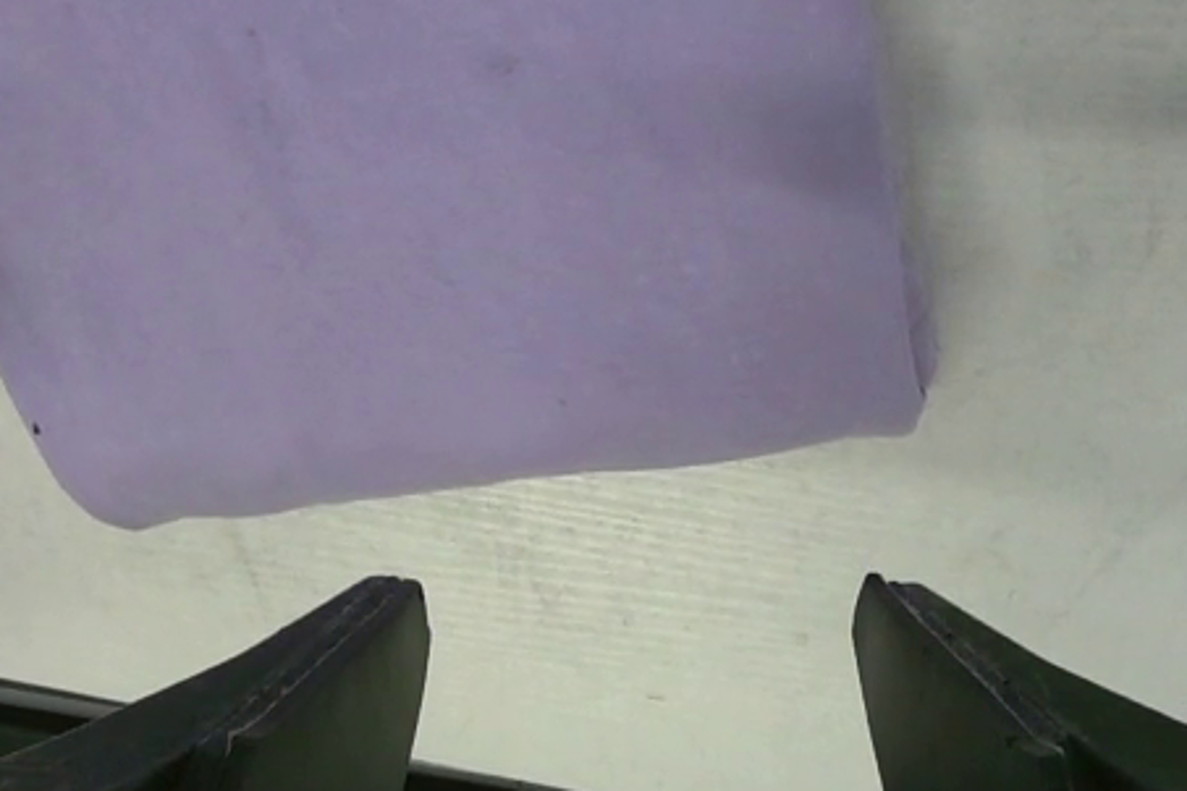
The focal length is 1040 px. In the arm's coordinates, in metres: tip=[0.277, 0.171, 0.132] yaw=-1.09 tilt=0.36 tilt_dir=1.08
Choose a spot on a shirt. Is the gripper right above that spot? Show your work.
Shirt: at (386, 145)
Going straight down, the gripper lands at: (743, 274)
Offset right in the image: about -0.089 m
Offset up in the image: about 0.027 m
Image right, in the arm's axes = (cos(yaw), sin(yaw)) = (cos(-1.09), sin(-1.09)) = (0.462, -0.887)
Image up, in the arm's axes = (-sin(yaw), cos(yaw)) = (0.887, 0.462)
Move = offset right * image right + offset up * image up = -0.089 * (0.462, -0.887) + 0.027 * (0.887, 0.462) = (-0.017, 0.091) m
Goal = tip + move = (0.277, 0.171) + (-0.017, 0.091) = (0.260, 0.262) m
Length of the move = sqrt((-0.017)^2 + 0.091^2) = 0.093 m
Lined up (within 0.02 m)? 0.093 >= 0.02, so no
